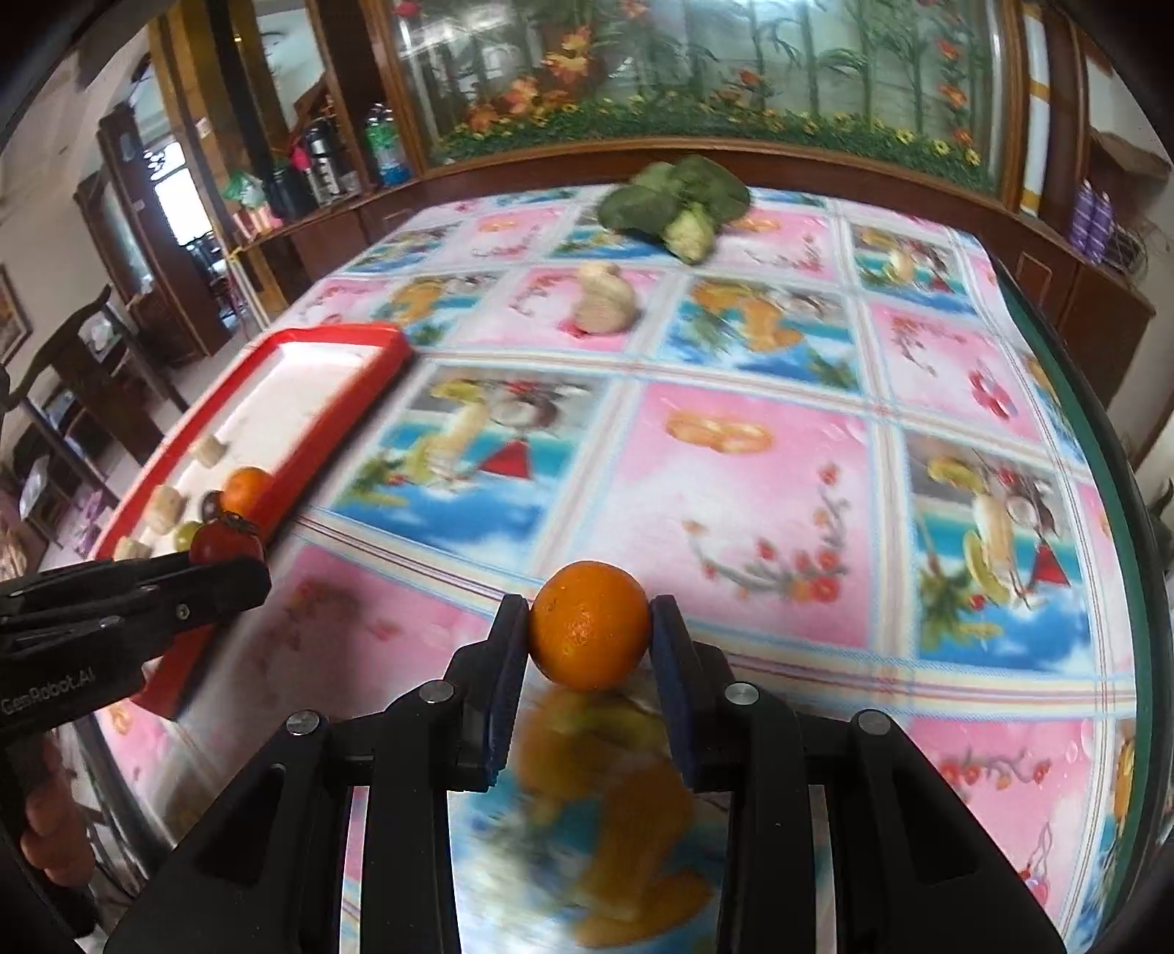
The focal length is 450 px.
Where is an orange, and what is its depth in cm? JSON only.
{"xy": [588, 614], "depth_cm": 10.4}
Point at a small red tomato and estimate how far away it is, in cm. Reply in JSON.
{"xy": [230, 538], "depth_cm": 12.2}
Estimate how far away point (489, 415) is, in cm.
24.3
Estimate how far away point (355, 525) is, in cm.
20.9
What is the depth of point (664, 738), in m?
0.13
